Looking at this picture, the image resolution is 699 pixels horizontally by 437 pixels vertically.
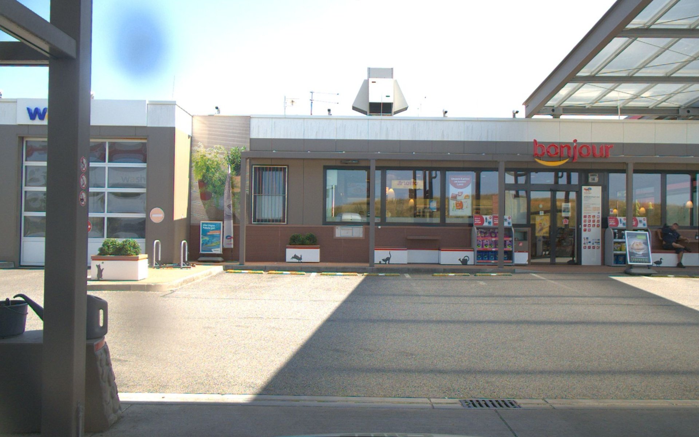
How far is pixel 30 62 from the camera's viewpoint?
390cm

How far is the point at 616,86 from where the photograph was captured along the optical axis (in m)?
16.5

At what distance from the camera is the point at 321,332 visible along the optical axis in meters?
7.93

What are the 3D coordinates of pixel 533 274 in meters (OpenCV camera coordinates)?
(4.77, 1.52, 15.74)

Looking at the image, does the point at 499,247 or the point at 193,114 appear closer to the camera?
the point at 499,247

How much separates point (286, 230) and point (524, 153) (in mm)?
7776

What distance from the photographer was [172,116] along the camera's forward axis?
16578 mm

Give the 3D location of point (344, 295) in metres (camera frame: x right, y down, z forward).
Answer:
(-0.21, 1.51, 11.62)

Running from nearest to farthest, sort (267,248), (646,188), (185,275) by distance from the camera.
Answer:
(185,275) < (267,248) < (646,188)

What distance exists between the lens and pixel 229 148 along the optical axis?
59.8 feet

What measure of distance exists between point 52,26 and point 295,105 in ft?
55.3

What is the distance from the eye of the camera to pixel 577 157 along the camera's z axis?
16.7 m

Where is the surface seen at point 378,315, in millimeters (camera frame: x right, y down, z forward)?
(364, 1534, 9417)

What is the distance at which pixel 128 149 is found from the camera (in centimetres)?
2085

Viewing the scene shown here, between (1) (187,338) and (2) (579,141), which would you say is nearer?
(1) (187,338)

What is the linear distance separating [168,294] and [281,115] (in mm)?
8367

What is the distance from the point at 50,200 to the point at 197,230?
579 inches

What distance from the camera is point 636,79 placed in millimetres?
15714

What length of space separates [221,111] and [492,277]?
9608 mm

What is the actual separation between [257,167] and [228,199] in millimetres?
1301

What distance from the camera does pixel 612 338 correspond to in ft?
25.3

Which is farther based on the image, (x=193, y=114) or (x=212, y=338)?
(x=193, y=114)

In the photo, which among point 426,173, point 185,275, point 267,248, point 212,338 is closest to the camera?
point 212,338
